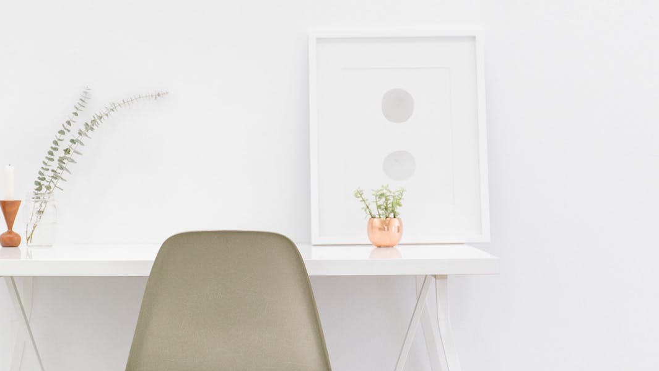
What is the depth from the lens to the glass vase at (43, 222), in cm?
227.3
